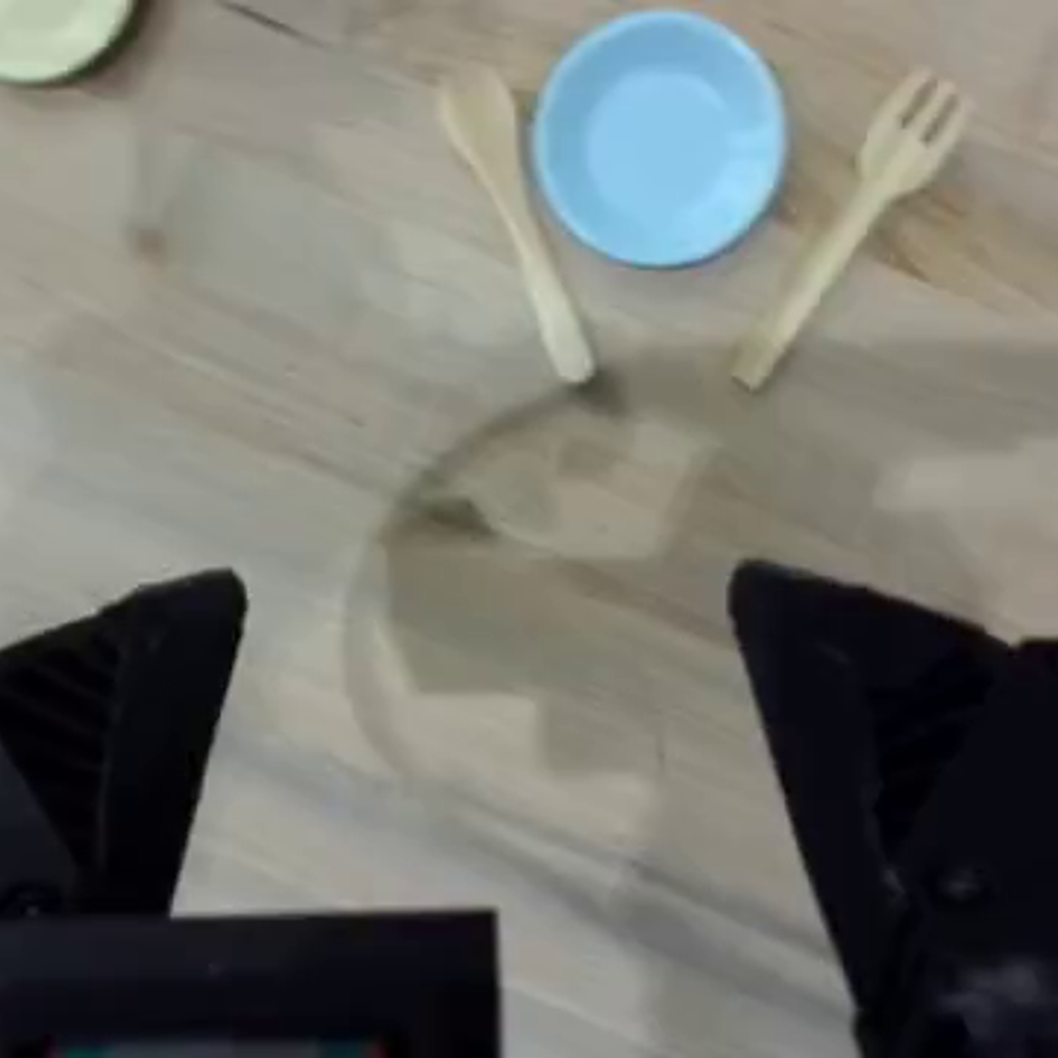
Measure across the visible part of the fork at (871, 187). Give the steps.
Actual size ≈ 11.3 cm
Edge pixels: (732, 375), (950, 83)
Size in the image = √((950 - 732)² + (375 - 83)²) = 364 px
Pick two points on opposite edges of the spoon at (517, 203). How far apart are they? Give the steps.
Actual size ≈ 10.8 cm
Edge pixels: (461, 73), (590, 373)
Size in the image = √((590 - 461)² + (373 - 73)²) = 327 px
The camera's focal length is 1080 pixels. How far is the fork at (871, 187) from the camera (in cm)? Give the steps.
Depth = focal length × actual size / size in the image = 1080 × 11.3 / 364 = 33.5 cm
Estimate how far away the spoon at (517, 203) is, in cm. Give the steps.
Depth = focal length × actual size / size in the image = 1080 × 10.8 / 327 = 35.7 cm
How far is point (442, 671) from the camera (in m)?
0.378
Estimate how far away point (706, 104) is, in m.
0.345
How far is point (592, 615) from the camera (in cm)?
37.0
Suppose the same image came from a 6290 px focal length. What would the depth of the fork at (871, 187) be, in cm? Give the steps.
Depth = focal length × actual size / size in the image = 6290 × 11.3 / 364 = 195.3 cm
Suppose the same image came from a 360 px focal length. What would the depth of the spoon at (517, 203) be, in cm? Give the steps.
Depth = focal length × actual size / size in the image = 360 × 10.8 / 327 = 11.9 cm
